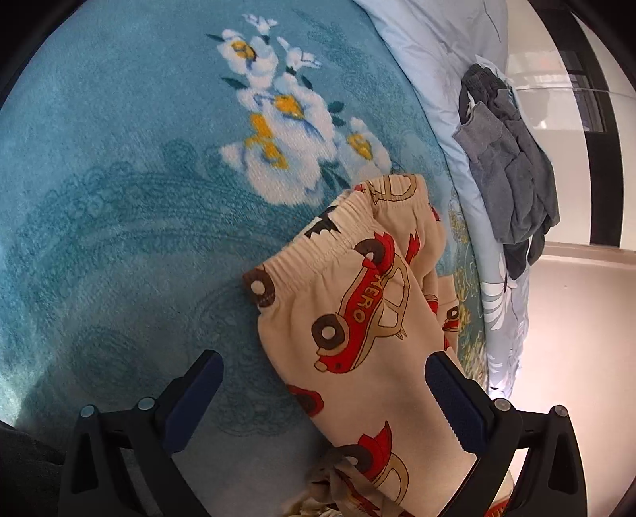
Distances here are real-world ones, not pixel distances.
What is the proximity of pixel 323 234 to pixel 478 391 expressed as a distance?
4.71 inches

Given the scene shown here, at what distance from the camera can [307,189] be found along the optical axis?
0.168 m

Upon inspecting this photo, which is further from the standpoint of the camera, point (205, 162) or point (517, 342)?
point (517, 342)

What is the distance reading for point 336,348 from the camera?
14.1 centimetres

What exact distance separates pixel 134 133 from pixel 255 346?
0.156 metres

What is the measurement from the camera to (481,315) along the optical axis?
0.451m

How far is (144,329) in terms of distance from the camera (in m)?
0.108

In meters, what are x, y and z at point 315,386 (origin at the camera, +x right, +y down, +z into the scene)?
(-0.003, 0.065, 0.138)

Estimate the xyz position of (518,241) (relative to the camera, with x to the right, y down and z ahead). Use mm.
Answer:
(364, -70, 335)

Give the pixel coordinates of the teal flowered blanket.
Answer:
[119,179]

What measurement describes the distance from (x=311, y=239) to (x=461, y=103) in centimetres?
35.2

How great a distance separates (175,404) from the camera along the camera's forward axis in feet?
0.211

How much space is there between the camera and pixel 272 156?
148 mm

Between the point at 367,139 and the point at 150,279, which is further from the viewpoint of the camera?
the point at 367,139

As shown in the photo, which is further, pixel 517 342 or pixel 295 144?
pixel 517 342

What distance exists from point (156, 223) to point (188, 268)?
1.26 inches

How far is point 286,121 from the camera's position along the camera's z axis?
15.0 centimetres

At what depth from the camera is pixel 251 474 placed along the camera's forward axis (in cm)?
15.1
